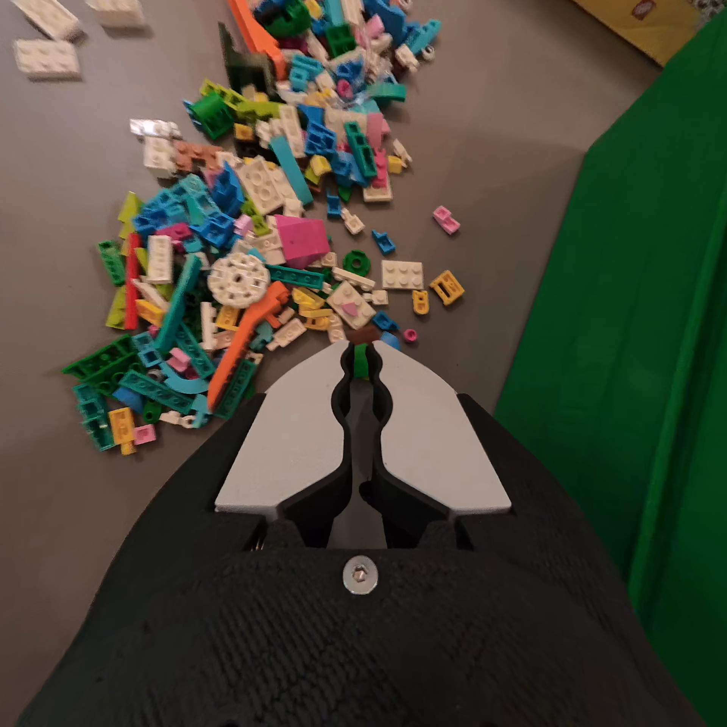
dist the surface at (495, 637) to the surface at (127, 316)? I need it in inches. 6.9
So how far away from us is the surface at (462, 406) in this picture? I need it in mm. 91
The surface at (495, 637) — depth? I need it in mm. 43
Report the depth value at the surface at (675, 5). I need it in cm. 20.6
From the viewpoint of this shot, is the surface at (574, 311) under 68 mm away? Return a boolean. false
